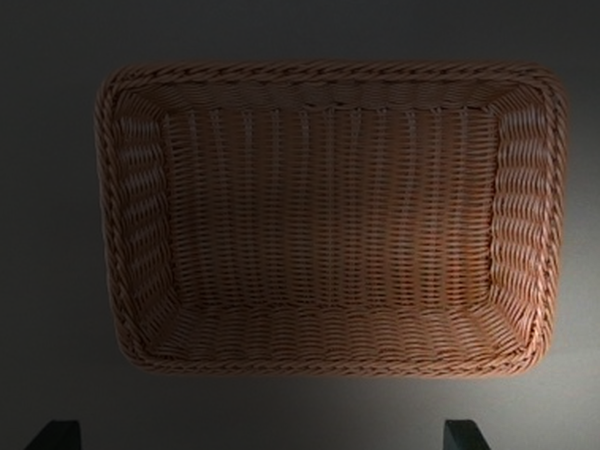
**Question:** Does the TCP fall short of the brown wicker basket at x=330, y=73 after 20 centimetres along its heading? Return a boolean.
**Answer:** True

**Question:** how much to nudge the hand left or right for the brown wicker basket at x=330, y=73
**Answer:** Right: 2.9 centimetres.

